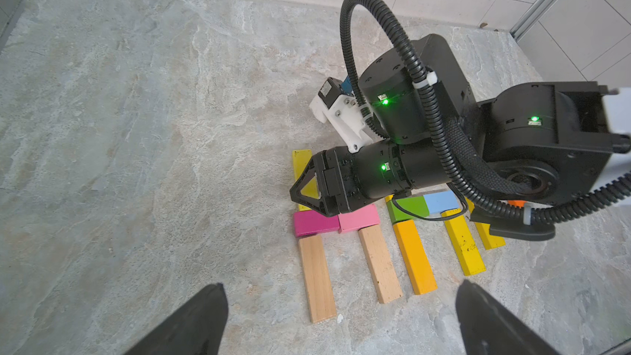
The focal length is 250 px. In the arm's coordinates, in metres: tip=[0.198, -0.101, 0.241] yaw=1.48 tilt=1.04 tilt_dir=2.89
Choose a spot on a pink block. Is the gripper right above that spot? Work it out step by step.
Pink block: at (364, 218)
Where the gripper would land: (289, 306)
Offset right in the image ≈ 0.092 m
Offset up in the image ≈ 0.100 m
Image right, in the arm's axes = (cos(yaw), sin(yaw)) = (cos(1.48), sin(1.48)) = (0.091, 0.996)
Image up, in the arm's axes = (-sin(yaw), cos(yaw)) = (-0.996, 0.091)
Move = offset right · image right + offset up · image up = 0.092 · (0.091, 0.996) + 0.100 · (-0.996, 0.091) = (-0.091, 0.101) m
New position = tip + move = (0.198, -0.101) + (-0.091, 0.101) = (0.107, 0.000) m
Length of the move = √((-0.091)² + 0.101²) = 0.136 m
Lined up (within 0.02 m)? 0.136 ≥ 0.02, so no
